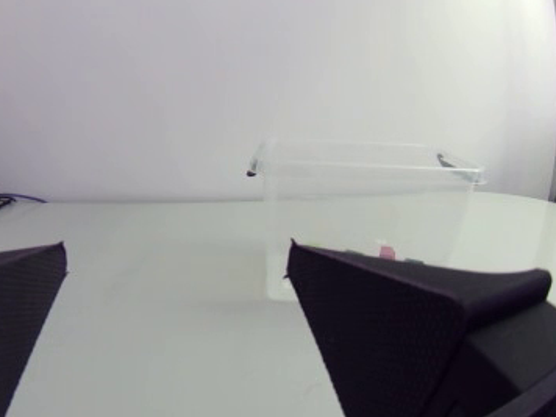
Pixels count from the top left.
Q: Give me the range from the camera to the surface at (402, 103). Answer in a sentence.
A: I'd estimate 871 millimetres.
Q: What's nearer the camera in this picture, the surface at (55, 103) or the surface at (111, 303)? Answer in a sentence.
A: The nearer one is the surface at (111, 303).
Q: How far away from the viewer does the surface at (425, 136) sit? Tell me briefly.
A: 924 millimetres or so.
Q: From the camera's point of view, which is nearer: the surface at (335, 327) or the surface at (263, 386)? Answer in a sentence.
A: I'd say the surface at (335, 327).
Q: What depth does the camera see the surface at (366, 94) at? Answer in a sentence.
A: The depth is 834 millimetres.
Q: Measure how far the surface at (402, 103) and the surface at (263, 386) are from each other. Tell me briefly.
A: About 788 millimetres apart.
